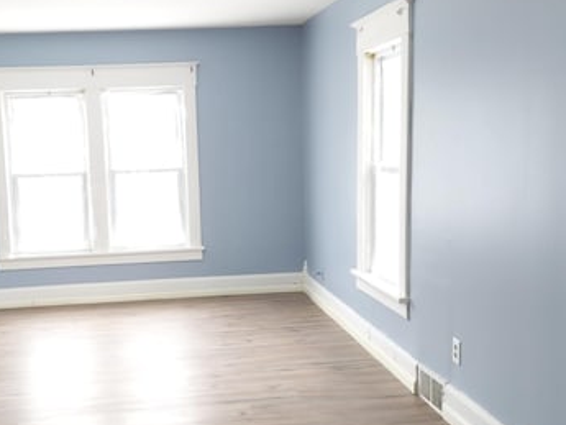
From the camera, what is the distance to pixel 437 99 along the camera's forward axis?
10.9ft

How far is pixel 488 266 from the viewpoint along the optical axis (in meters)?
2.94

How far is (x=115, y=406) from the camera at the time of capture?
3429 mm

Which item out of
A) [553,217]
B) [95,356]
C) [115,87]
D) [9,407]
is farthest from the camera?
[115,87]

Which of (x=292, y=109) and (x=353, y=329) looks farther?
(x=292, y=109)

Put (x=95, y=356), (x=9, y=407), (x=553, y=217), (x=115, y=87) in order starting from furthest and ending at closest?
(x=115, y=87), (x=95, y=356), (x=9, y=407), (x=553, y=217)

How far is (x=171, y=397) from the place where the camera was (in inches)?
140

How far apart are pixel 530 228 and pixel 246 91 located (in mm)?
3609

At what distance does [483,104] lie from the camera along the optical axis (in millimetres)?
2929

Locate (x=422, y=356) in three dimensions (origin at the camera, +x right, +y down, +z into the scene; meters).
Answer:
(0.73, 0.76, 3.63)

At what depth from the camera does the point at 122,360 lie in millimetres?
4163

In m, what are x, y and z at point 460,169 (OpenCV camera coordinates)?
(0.79, -0.19, 3.14)

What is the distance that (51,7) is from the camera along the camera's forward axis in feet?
14.3

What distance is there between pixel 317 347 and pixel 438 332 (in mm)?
1237

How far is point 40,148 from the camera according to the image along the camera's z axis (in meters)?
5.51

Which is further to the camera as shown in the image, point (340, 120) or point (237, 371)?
point (340, 120)

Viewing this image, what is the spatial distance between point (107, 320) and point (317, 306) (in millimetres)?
1709

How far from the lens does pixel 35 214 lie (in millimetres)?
5596

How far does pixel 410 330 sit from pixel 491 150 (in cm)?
129

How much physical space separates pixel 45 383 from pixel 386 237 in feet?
7.40

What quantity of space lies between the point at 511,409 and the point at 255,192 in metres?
3.47

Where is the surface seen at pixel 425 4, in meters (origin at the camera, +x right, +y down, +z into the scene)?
(0.70, -1.03, 3.42)
